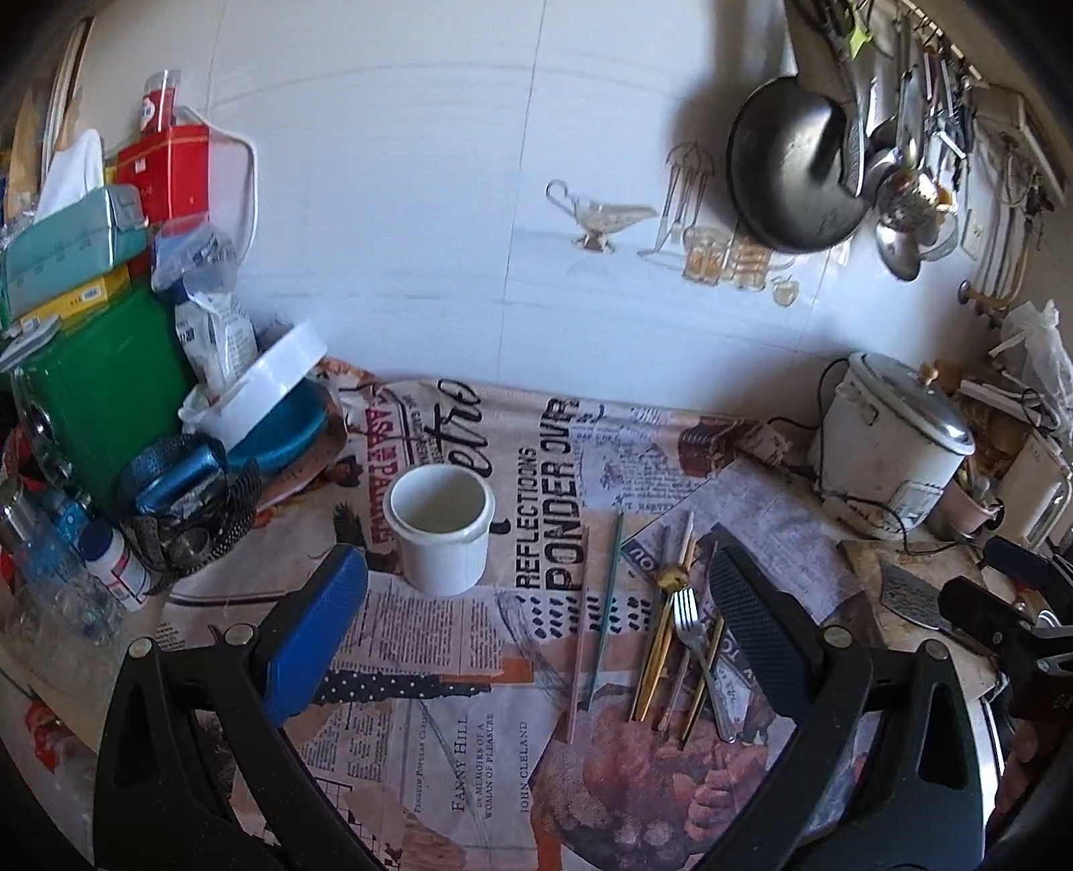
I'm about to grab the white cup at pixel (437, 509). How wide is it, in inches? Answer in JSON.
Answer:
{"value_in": 3.0}
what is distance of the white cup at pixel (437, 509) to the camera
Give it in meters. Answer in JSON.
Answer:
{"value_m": 0.360}
